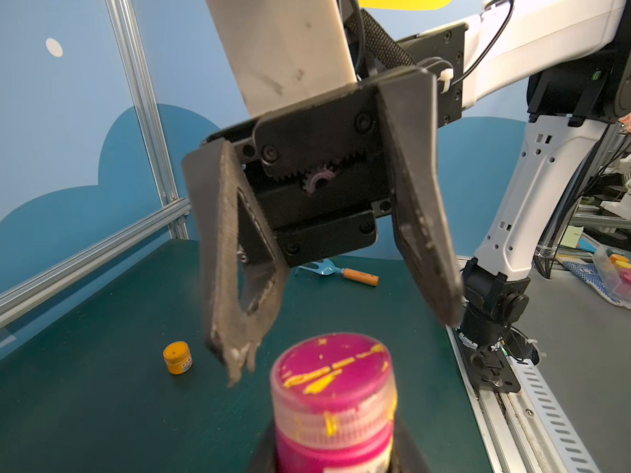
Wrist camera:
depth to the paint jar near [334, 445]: 57 millimeters
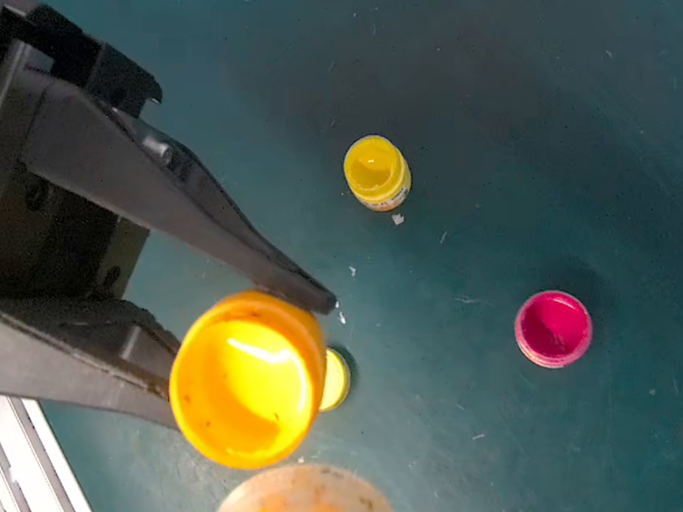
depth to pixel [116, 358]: 142 millimeters
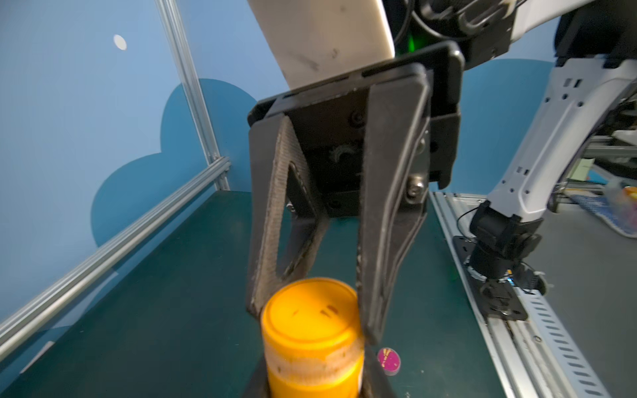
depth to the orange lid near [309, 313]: 65 millimeters
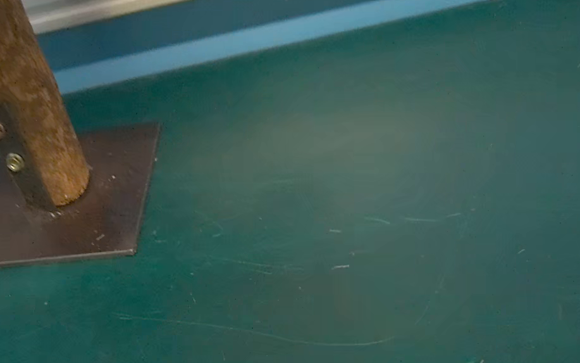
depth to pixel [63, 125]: 267 millimeters
